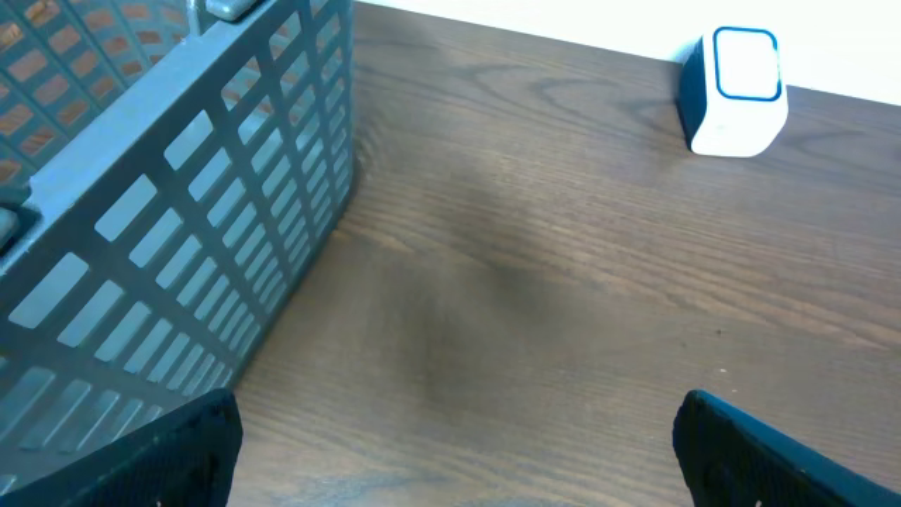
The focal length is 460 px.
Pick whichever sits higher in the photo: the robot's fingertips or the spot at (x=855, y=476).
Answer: The robot's fingertips are higher in the photo.
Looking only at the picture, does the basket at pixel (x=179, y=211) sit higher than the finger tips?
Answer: Yes.
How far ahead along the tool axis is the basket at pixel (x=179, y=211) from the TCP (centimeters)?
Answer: 11.0 centimeters.
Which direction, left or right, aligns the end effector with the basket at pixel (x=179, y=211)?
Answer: I'm going with left.
